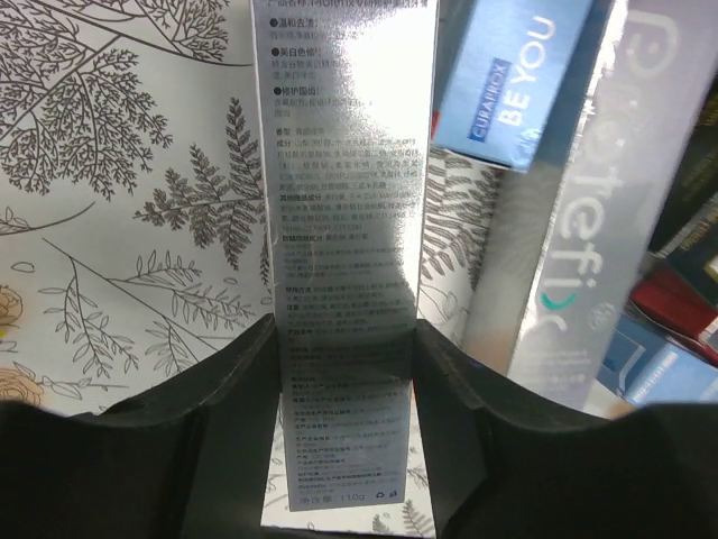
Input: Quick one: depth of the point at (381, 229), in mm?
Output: 121 millimeters
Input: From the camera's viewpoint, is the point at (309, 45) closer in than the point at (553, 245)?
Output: Yes
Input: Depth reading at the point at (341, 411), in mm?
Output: 142 millimeters
